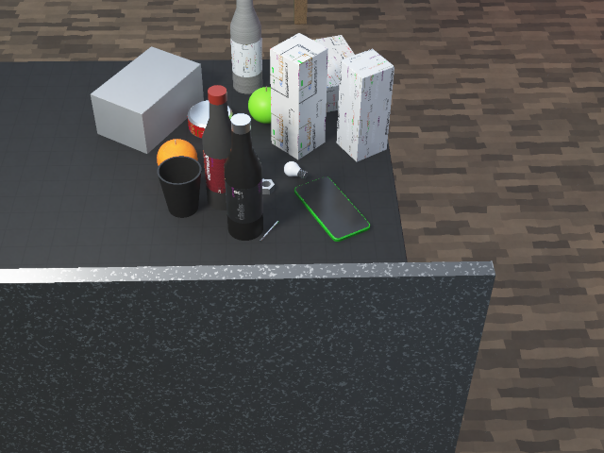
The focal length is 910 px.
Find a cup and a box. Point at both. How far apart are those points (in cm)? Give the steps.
Cup: at (180, 193), depth: about 151.8 cm
Box: at (364, 104), depth: about 159.3 cm
Offset in the image plane: about 35.0 cm
Depth offset = 159.3 - 151.8 = 7.5 cm
Total distance = sqrt(offset in the image plane^2 + depth offset^2) = sqrt(35.0^2 + 7.5^2) = 35.8 cm
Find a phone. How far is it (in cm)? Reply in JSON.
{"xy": [331, 209], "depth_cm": 157.5}
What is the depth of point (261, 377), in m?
1.049
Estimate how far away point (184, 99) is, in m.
1.733
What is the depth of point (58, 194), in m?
1.606
